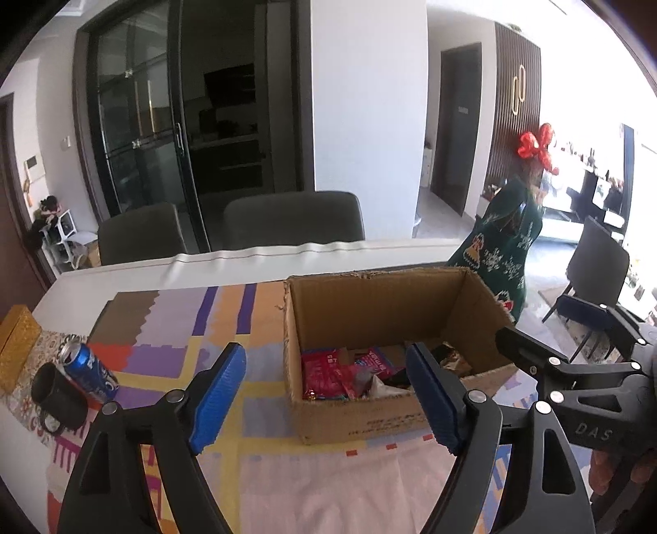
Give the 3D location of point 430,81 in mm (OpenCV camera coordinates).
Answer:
(1472, -2775, 2491)

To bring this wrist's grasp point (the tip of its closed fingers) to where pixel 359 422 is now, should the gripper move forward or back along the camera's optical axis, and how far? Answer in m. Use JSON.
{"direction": "forward", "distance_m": 0.070}

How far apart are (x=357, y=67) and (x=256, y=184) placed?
2.405 m

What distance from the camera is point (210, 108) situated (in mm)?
2521

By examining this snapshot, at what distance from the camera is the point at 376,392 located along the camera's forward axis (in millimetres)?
275

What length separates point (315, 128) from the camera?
3.556 feet

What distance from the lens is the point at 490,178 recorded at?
1986 mm

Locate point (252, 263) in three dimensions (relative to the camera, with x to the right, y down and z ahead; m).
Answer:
(-0.169, -0.037, 0.572)

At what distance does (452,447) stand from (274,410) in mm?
286

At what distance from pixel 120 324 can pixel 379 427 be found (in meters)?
0.531

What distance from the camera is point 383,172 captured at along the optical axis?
1263 millimetres

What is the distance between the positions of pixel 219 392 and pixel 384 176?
54.38 inches

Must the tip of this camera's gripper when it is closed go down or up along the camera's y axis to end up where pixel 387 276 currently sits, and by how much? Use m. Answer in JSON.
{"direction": "up", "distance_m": 0.038}

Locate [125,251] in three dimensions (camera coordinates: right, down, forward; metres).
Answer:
(-0.669, -0.094, 0.647)

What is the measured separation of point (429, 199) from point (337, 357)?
3160mm

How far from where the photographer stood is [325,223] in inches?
25.39

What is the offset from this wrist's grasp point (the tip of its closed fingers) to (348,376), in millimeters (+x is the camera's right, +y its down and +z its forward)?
(29, 88, 173)

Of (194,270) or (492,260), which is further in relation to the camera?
(194,270)

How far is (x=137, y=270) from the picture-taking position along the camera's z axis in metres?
0.565

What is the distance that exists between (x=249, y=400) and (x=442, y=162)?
360.8 cm

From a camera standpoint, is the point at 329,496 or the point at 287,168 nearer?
the point at 329,496

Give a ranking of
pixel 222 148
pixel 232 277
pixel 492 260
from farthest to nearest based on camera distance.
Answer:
pixel 222 148 → pixel 232 277 → pixel 492 260

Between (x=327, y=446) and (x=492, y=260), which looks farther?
(x=492, y=260)

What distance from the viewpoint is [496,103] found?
1489 millimetres

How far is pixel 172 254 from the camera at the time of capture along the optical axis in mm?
693

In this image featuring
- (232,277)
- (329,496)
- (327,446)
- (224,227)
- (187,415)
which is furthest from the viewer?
(224,227)

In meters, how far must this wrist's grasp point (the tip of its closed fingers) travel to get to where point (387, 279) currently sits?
0.173
